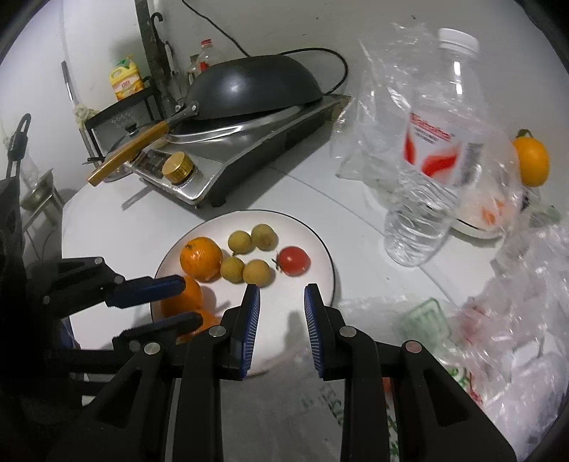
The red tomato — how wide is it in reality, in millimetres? 31
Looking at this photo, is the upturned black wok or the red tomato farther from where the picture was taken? upturned black wok
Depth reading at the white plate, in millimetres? 200
